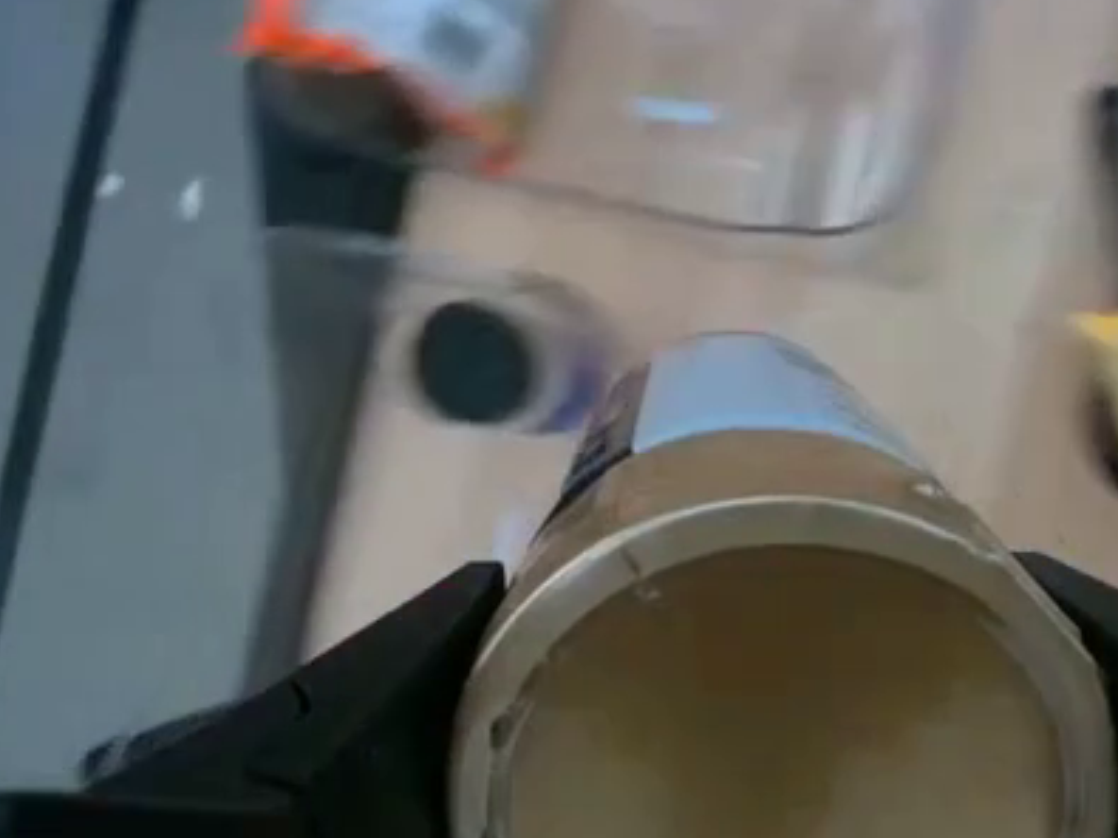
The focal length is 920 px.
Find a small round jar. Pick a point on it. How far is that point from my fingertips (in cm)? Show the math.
Where the fingertips would meet: at (743, 588), depth ≈ 11.0 cm
Small round jar: at (779, 731), depth ≈ 8.0 cm
Forward = object depth − fingertip depth = 8.0 − 11.0 = -3.0 cm
Right of the fingertips ≈ 0.0 cm
Down from the fingertips ≈ 0.7 cm
Distance = √(forward² + right² + down²) = √((-3.0)² + 0.0² + 0.7²) = 3.1 cm
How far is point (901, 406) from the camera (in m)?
0.391
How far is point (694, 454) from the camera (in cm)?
8.9
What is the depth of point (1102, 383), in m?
0.371
